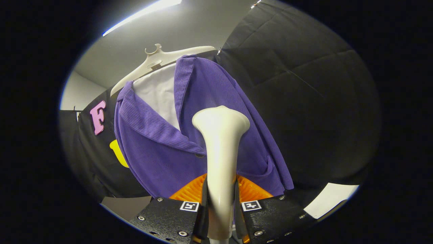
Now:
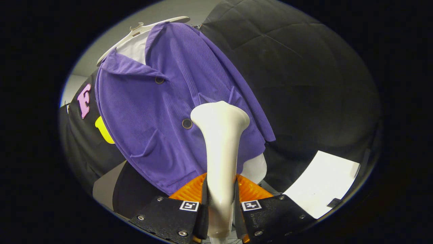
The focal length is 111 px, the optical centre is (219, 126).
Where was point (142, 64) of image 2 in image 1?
[176, 130]
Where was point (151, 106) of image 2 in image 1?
[191, 177]
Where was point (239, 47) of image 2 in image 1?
[261, 83]
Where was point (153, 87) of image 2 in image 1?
[193, 160]
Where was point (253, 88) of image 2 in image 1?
[273, 128]
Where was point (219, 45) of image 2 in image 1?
[240, 79]
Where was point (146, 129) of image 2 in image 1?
hidden
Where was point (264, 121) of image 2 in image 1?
[289, 181]
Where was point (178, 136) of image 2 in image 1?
hidden
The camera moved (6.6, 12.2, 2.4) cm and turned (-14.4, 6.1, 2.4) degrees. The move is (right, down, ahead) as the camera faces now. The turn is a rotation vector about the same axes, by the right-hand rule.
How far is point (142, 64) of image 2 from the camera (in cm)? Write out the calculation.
Match in image 1: (176, 130)
Lens distortion: too large to triangulate
Depth: about 16.2 cm
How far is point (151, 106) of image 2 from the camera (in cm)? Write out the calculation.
Match in image 1: (191, 177)
Lens distortion: too large to triangulate
Depth: about 20.2 cm
